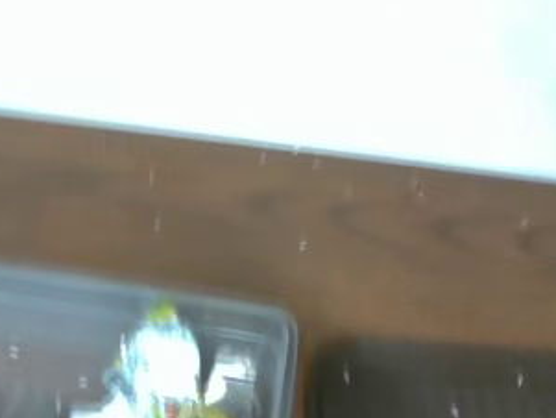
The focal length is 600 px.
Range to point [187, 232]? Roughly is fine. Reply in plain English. I'd estimate 61 cm.
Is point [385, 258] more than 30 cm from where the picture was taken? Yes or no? Yes
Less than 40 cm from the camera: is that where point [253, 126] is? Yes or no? No
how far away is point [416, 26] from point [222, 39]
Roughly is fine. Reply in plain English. Approximately 19 cm.
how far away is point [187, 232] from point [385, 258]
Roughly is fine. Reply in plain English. approx 20 cm
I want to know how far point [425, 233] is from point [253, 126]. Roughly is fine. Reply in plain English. Straight line: 23 cm.
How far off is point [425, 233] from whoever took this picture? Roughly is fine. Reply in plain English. It's about 63 cm away.
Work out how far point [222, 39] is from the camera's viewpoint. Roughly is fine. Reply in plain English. About 62 cm.
